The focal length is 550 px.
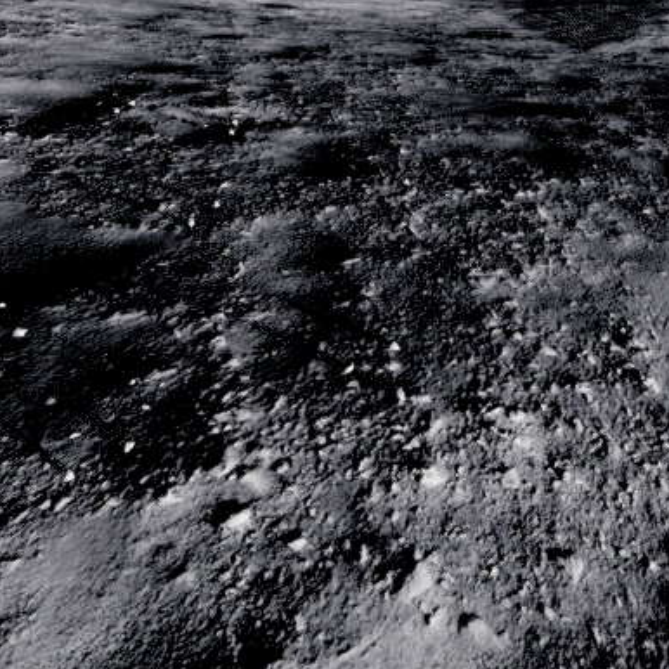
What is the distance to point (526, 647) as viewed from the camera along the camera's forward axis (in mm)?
1539

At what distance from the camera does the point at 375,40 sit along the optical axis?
917cm

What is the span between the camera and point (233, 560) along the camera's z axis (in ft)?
5.08

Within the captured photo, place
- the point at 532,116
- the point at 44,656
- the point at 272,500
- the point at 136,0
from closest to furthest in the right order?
the point at 44,656
the point at 272,500
the point at 532,116
the point at 136,0

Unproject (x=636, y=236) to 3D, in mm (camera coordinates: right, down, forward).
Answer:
(1944, -646, 3836)

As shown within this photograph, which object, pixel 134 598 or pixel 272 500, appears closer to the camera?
pixel 134 598

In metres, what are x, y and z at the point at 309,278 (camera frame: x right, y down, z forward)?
(-0.14, -0.29, 2.79)

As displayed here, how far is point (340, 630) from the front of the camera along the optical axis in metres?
1.47

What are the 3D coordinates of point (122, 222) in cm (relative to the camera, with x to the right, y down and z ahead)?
(-120, -63, 300)

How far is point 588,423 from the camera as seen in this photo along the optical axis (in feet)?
7.40

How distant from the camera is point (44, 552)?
1465 millimetres

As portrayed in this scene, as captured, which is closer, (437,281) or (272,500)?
(272,500)

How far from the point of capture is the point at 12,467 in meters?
1.64

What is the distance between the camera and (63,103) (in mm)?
4313

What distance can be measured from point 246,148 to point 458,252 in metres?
1.98

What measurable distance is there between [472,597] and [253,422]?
85 centimetres

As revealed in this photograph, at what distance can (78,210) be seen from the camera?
305cm

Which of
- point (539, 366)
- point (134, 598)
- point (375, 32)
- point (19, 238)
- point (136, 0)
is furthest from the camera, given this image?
point (375, 32)

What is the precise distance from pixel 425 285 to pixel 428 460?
46.6 inches

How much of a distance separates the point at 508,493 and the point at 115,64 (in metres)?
5.62

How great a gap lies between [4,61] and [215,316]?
173 inches

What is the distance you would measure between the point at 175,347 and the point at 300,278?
0.82m

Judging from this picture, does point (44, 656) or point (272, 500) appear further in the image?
point (272, 500)
